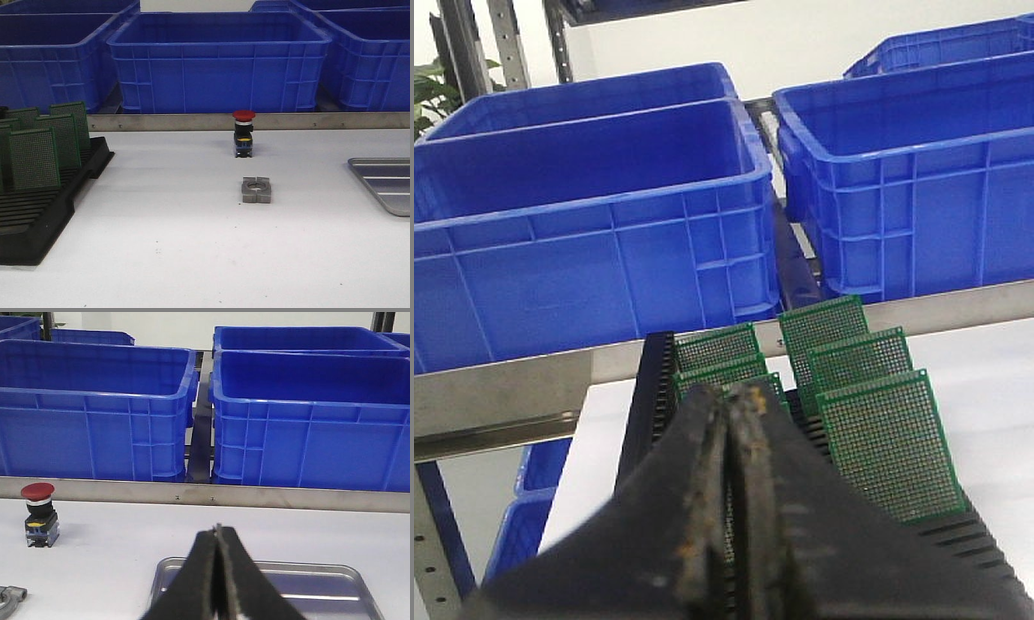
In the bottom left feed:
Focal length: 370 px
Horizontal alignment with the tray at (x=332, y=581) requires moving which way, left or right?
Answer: Right.
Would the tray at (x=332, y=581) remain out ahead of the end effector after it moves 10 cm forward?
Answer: Yep.
